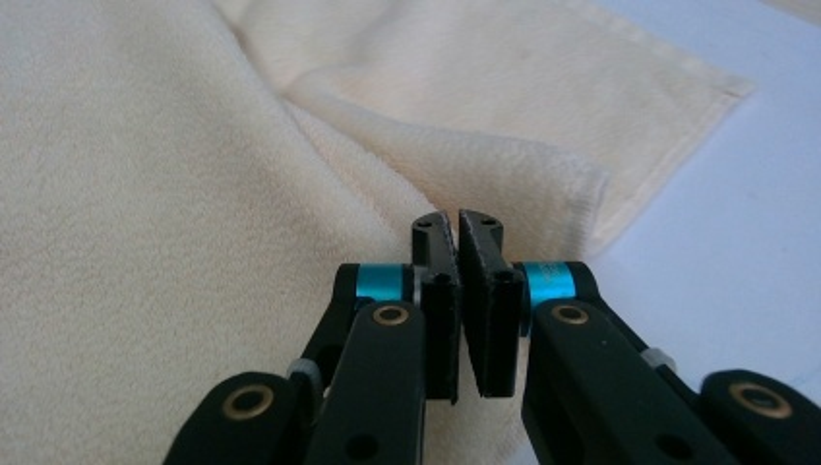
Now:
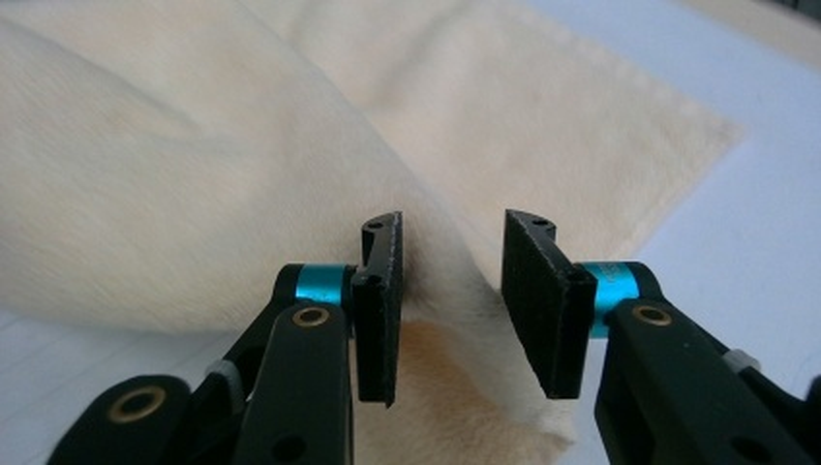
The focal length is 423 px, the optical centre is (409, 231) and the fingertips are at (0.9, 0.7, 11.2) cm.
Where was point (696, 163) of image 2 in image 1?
[701, 120]
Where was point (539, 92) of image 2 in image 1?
[527, 48]
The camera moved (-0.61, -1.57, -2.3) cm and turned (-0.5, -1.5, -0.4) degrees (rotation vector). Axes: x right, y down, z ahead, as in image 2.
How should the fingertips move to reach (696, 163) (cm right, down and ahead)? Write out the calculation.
Same point in image 1: (701, 120)
Lens distortion: small
Corrected for the turn = (701, 120) rotated by (0.5, 1.5, 0.4) degrees = (719, 116)
Disparity in y = 116 - 163 = -47 px
Pixels from centre = 116 - 231 = -115 px
Depth = (focal length × move down - pixels from centre × move ahead) / disparity = (423 × (-1.57) - (-115) × (-2.3)) / (-47) = (-664.11 - 264.5) / (-47) = -928.61 / (-47) = 19.8 cm
Right of the camera = (x - centre x) × depth / focal length = (696 - 409) × 19.8 / 423 = 13.4 cm
Down from the camera = (y - centre y) × depth / focal length = (163 - 231) × 19.8 / 423 = -3.2 cm
Offset = (right, down, depth) - fingertips = (13.4, -3.2, 19.8) - (0.9, 0.7, 11.2) = (12.5, -3.9, 8.6) cm
Is that point where the fingertips would close? no
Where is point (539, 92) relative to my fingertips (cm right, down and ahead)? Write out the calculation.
Same point in image 1: (527, 48)
Lens distortion: small
Corrected for the turn = (527, 48) rotated by (0.5, 1.5, 0.4) degrees = (541, 43)
Disparity in y = 43 - 92 = -49 px
Pixels from centre = 43 - 231 = -188 px
Depth = (focal length × move down - pixels from centre × move ahead) / disparity = (423 × (-1.57) - (-188) × (-2.3)) / (-49) = (-664.11 - 432.4) / (-49) = -1096.51 / (-49) = 22.4 cm
Right of the camera = (x - centre x) × depth / focal length = (539 - 409) × 22.4 / 423 = 6.9 cm
Down from the camera = (y - centre y) × depth / focal length = (92 - 231) × 22.4 / 423 = -7.4 cm
Offset = (right, down, depth) - fingertips = (6.9, -7.4, 22.4) - (0.9, 0.7, 11.2) = (6.0, -8.1, 11.2) cm
Is that point where the fingertips would close? no
